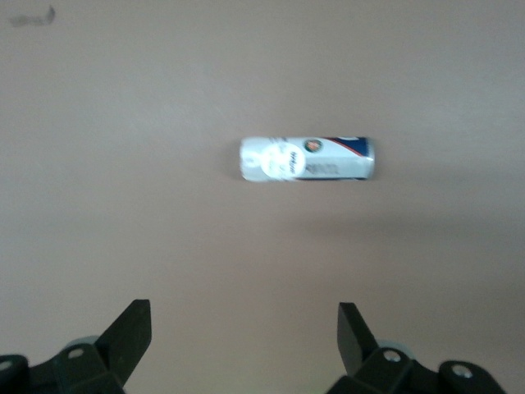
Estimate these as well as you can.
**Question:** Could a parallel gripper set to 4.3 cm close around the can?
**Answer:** no

